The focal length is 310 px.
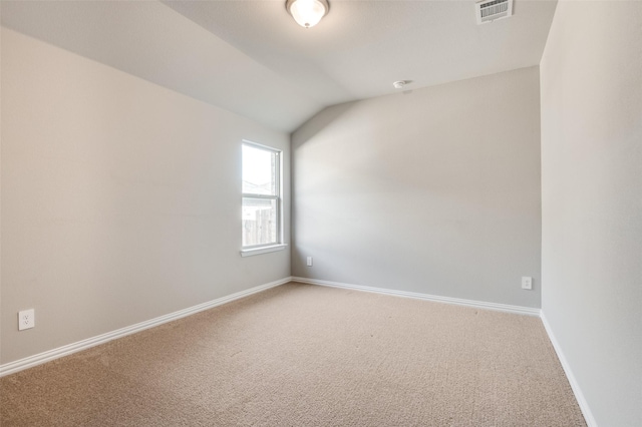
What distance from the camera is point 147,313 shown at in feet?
8.79

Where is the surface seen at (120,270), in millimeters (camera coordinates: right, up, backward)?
(-1615, -457, -2480)

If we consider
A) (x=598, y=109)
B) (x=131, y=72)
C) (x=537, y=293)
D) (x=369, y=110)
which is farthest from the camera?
(x=369, y=110)

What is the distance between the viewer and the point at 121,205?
249 centimetres

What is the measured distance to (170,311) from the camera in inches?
113

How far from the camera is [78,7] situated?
6.37 ft

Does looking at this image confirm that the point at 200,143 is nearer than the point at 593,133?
No

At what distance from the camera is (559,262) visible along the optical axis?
85.2 inches

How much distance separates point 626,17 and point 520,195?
2222mm

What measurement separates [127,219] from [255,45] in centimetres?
180

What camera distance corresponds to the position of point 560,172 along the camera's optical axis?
2.11m

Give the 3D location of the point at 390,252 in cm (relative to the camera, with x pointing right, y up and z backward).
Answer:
(85, -47, -373)

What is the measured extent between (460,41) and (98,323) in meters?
3.66

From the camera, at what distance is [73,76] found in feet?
7.21

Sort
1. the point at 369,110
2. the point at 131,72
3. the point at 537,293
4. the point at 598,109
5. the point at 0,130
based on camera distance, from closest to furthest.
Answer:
the point at 598,109 → the point at 0,130 → the point at 131,72 → the point at 537,293 → the point at 369,110

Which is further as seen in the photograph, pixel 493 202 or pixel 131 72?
pixel 493 202

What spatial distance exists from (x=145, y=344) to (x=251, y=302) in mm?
1221

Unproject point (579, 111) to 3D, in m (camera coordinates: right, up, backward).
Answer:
(1.38, 0.54, -1.65)

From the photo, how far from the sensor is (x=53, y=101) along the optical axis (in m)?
2.10

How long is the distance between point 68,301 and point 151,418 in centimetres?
125

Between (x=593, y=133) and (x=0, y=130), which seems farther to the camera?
(x=0, y=130)

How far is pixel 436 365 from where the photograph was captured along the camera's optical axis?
2.02m

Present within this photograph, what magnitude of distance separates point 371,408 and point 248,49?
2.83 m
